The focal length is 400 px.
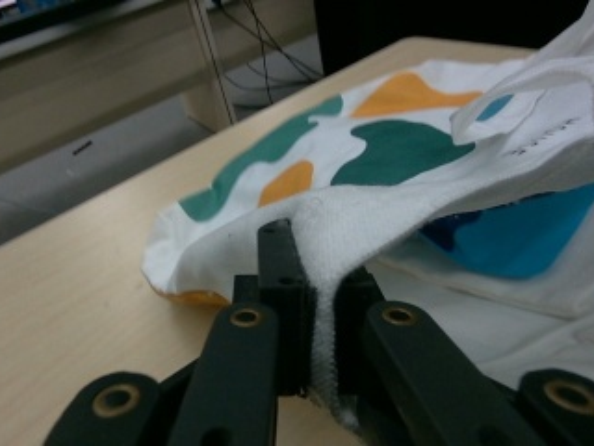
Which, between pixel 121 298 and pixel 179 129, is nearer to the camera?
pixel 121 298

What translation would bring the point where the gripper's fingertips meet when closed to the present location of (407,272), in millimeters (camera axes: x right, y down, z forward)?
(74, 26, 166)

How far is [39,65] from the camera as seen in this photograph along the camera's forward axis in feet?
4.302

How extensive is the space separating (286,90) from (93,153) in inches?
44.46

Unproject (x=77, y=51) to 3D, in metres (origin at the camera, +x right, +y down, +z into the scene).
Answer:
(-0.779, -0.609, 1.362)

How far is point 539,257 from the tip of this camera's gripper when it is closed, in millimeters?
194

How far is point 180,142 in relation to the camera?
2.100 m

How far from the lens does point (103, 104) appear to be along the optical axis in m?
1.508

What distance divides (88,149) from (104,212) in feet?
6.693

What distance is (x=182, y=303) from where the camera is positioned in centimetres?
33.6

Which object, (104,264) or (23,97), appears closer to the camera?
(104,264)

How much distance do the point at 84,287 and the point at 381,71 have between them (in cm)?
52.9

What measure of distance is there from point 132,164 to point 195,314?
6.134 feet

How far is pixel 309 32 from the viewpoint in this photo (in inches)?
73.82

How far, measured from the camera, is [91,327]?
1.078ft

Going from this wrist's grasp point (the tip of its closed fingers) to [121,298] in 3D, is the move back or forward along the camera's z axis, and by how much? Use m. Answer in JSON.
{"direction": "forward", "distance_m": 0.237}

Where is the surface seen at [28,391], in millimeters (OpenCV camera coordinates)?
(-204, 128, 290)

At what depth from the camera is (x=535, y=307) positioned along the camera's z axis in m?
0.237

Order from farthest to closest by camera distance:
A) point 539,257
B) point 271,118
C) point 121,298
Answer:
point 271,118 > point 121,298 > point 539,257

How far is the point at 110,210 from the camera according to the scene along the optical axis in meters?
0.467

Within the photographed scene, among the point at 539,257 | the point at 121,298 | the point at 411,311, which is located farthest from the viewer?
the point at 121,298

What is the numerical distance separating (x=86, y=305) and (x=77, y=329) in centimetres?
2.7

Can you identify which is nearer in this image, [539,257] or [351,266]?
[351,266]

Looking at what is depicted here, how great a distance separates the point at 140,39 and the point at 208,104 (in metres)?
0.512

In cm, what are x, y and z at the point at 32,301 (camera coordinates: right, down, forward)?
(-25.3, 7.6, 36.5)

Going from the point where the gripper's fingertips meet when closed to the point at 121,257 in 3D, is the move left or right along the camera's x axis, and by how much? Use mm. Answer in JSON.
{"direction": "left", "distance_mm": 179}

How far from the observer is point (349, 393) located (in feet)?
0.275
